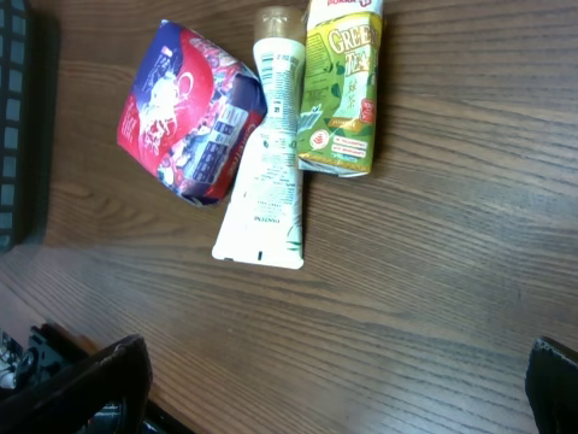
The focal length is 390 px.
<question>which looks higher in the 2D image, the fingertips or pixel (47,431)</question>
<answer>In the 2D image, the fingertips appear higher than pixel (47,431).</answer>
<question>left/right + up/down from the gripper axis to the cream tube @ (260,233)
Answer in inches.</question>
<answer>Go 2.5 inches to the left and 3.1 inches down.</answer>
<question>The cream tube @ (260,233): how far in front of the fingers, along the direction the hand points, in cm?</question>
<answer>I'd say 22.0 centimetres.</answer>
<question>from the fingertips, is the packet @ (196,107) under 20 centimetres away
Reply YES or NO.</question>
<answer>NO.</answer>
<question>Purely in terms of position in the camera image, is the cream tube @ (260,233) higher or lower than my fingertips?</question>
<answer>The cream tube @ (260,233) is higher in the camera image.</answer>
